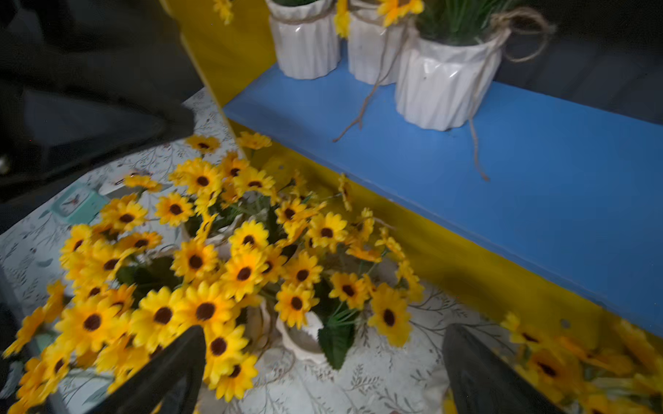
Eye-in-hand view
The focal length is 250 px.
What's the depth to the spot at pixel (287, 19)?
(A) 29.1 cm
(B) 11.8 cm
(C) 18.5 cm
A
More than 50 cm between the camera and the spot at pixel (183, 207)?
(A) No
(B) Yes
A
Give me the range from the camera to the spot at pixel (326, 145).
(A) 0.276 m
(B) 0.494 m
A
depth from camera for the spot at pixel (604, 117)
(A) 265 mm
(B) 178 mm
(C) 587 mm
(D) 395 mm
A
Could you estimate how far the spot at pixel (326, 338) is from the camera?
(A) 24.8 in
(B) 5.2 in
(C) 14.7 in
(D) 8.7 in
D
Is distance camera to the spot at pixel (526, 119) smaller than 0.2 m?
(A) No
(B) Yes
A
